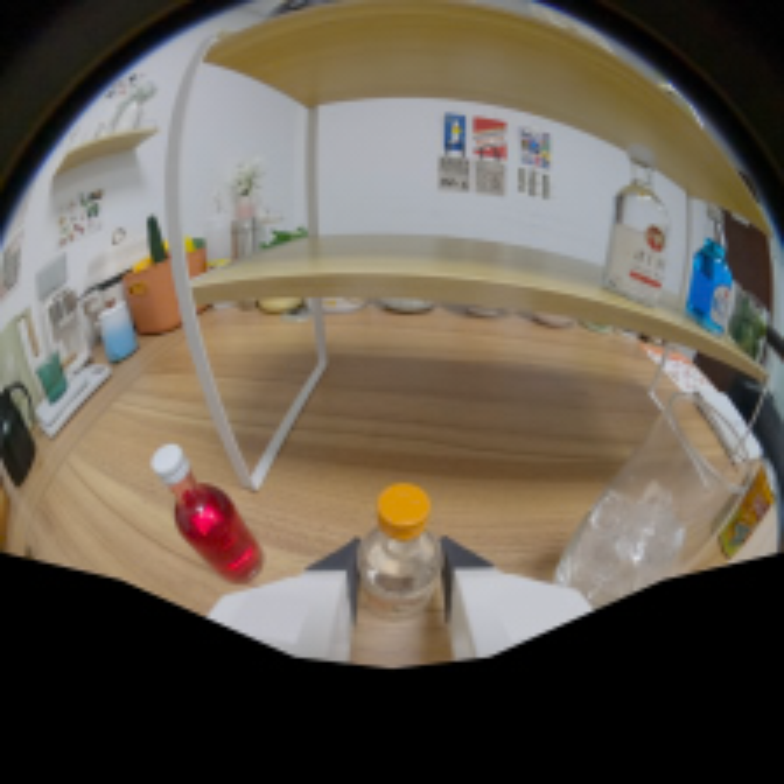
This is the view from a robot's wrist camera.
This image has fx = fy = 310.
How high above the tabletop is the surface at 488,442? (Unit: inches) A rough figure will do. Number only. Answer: 0
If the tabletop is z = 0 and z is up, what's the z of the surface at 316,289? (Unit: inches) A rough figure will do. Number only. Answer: 6
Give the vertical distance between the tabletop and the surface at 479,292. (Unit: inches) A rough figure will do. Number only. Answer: 6
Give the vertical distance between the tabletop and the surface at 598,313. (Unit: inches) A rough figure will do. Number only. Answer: 6
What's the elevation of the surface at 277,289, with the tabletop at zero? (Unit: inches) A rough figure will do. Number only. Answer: 6
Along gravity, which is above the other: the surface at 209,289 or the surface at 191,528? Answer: surface at 209,289
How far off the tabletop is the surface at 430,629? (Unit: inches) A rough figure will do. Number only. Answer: 0
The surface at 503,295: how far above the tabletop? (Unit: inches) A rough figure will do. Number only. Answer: 6
